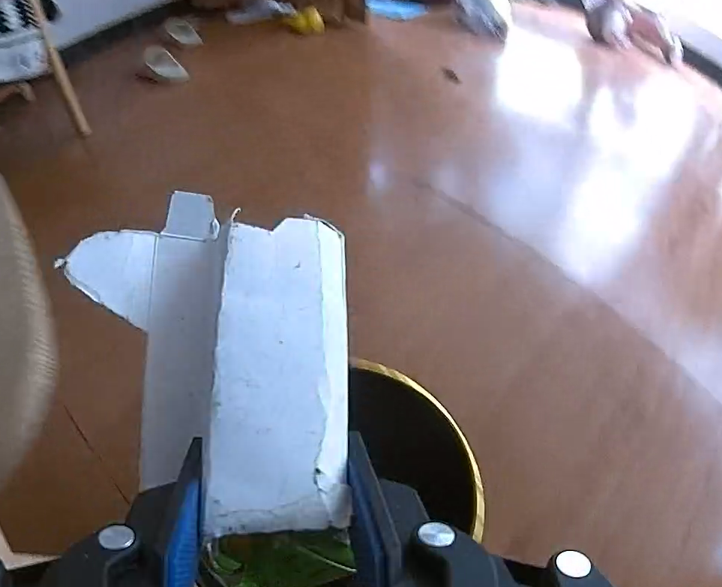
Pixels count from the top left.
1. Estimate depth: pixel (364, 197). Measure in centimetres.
91.0 centimetres.
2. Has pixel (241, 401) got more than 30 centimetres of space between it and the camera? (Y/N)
N.
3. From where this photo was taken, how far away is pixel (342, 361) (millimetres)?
118 millimetres.
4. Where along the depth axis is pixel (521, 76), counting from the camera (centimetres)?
135.5 centimetres.
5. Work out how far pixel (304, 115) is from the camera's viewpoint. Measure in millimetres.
1113 millimetres.
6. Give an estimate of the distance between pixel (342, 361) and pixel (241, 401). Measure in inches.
1.1 inches.
